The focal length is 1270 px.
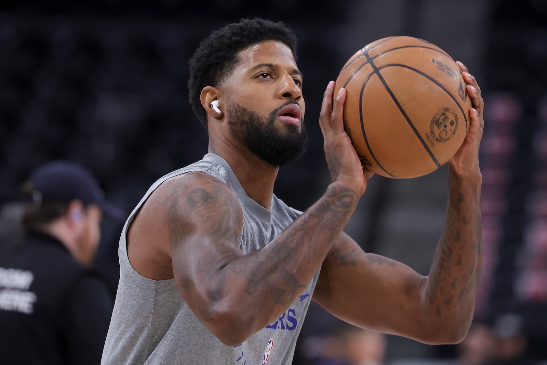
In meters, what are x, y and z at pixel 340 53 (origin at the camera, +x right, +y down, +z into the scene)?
(1.03, -1.99, 19.55)

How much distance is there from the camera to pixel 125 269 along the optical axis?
459 cm

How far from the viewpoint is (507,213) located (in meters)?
18.2

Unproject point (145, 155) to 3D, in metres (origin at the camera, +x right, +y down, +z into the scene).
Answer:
(-1.93, -0.41, 19.08)

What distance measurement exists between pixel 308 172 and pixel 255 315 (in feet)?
50.6

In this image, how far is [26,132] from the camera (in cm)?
1959

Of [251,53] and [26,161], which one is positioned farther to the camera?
[26,161]

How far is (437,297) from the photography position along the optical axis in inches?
204

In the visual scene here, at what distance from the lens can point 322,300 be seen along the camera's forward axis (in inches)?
227

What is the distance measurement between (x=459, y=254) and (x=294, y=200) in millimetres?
13495

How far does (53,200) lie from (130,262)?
3144mm

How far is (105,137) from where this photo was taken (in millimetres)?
18797

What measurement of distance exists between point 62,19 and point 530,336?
10.6 metres

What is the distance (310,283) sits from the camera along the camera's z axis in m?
5.35

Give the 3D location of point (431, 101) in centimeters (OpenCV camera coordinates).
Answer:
(57, -29, 457)

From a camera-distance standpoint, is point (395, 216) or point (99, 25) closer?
point (395, 216)

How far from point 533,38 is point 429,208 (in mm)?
4362

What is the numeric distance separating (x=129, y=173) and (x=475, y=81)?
14.3 metres

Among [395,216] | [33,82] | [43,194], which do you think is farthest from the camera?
[33,82]

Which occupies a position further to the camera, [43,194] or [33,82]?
[33,82]

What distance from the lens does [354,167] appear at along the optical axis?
4.46 metres

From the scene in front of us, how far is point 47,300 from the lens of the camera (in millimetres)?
6457

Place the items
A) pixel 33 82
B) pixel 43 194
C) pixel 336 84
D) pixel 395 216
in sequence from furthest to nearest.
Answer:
pixel 33 82 → pixel 395 216 → pixel 43 194 → pixel 336 84
